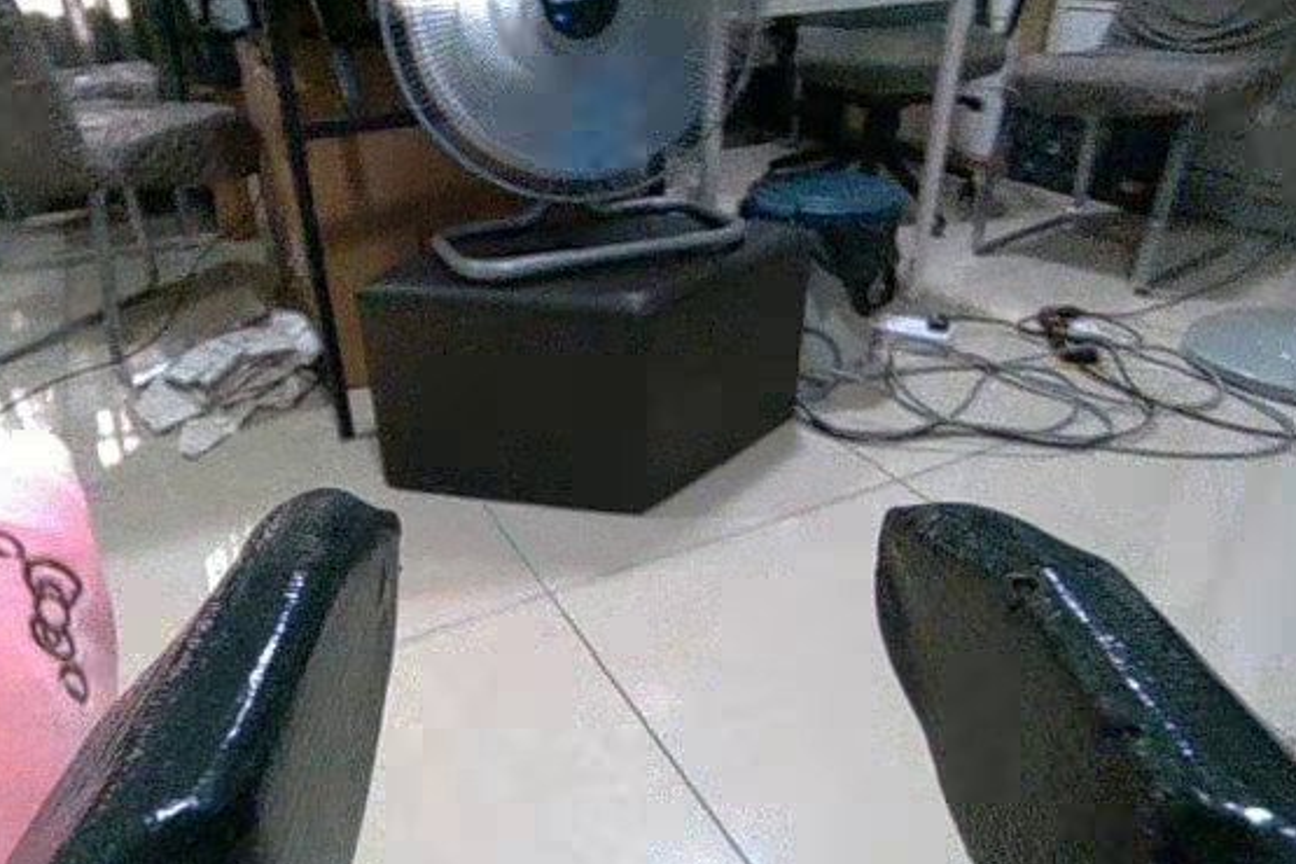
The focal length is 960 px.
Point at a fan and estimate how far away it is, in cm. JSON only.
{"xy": [568, 45], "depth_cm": 106.2}
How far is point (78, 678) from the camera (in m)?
0.31
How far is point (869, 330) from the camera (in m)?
1.42
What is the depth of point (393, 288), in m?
1.12
